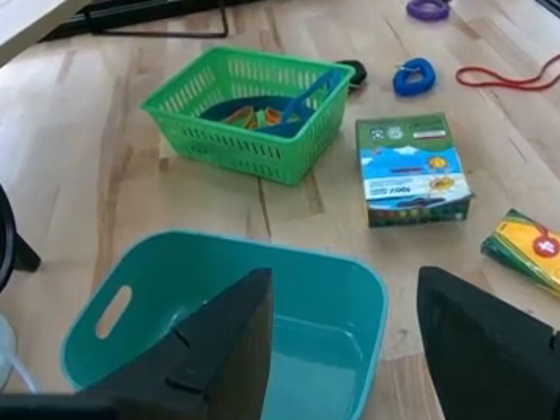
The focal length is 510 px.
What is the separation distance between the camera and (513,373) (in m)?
0.067

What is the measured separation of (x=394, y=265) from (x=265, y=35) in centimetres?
39.0

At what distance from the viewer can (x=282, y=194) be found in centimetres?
40.7

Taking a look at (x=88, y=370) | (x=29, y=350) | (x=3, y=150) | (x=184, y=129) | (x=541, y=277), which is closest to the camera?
(x=88, y=370)

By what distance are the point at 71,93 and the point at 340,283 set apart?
0.437 meters

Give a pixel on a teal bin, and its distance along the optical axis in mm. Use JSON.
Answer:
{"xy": [305, 337], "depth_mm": 308}

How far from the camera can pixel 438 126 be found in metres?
0.395

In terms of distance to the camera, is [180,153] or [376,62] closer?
[180,153]

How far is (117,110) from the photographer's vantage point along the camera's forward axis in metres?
0.539

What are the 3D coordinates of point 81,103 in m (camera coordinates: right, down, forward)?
(-0.217, -0.117, 0.561)

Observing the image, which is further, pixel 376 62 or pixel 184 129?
pixel 376 62

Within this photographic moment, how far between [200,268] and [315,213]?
0.359 ft

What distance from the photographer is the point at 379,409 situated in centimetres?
27.2

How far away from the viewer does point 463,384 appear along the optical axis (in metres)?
0.083

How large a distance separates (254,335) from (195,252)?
23.1 centimetres

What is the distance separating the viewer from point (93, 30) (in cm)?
69.7

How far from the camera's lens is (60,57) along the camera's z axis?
2.145ft

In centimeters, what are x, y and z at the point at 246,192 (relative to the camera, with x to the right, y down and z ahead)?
(-2.7, -1.4, 41.5)
